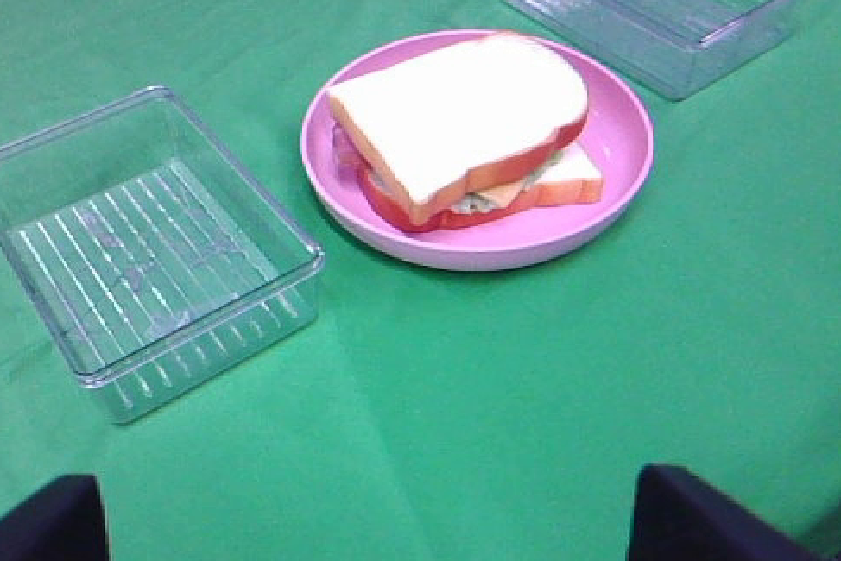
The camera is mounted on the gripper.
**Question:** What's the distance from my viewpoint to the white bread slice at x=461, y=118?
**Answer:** Close to 487 mm.

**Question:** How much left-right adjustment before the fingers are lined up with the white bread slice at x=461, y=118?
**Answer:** I'd say 62 mm right.

